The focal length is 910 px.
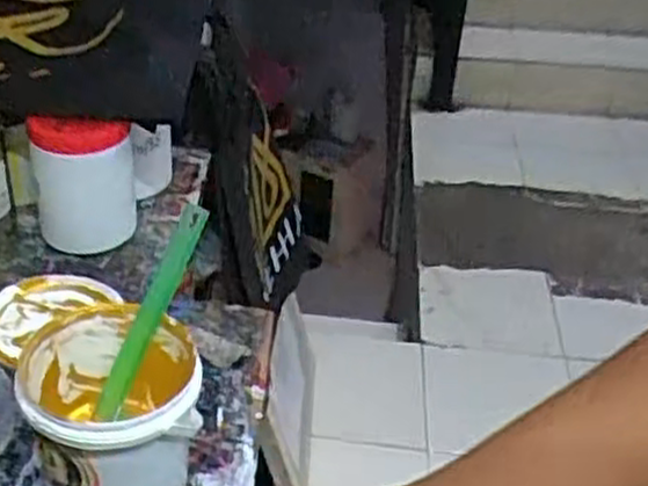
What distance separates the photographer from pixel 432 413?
204.3cm

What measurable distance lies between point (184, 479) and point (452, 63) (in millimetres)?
2226

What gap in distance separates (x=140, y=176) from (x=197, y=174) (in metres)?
0.095

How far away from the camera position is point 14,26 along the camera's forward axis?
1019 mm

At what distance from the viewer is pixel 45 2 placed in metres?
1.036

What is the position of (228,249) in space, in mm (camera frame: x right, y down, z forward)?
(-136, 10, 1291)

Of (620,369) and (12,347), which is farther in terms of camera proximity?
(12,347)

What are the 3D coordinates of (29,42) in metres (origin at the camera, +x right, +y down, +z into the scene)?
(-0.332, -0.227, 0.999)

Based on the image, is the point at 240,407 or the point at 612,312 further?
the point at 612,312

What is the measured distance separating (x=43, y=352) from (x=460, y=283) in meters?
1.634

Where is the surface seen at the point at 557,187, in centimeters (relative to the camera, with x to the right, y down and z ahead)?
(69.0, -16.7, 283.2)

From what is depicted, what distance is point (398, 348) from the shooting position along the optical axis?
1.987 m

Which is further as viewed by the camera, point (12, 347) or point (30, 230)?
point (30, 230)

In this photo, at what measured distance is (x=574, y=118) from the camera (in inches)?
106.95

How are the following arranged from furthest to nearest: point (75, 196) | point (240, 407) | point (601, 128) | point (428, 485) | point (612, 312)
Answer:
point (601, 128)
point (612, 312)
point (75, 196)
point (240, 407)
point (428, 485)

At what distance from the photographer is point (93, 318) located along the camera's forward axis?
668 millimetres

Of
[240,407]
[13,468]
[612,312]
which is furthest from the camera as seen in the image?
[612,312]

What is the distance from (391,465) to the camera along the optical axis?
1.844m

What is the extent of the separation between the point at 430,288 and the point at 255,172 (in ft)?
2.997

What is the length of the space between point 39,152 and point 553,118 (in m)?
2.099

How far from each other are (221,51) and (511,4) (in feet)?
5.892

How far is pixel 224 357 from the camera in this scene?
811 millimetres

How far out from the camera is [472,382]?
2.105m
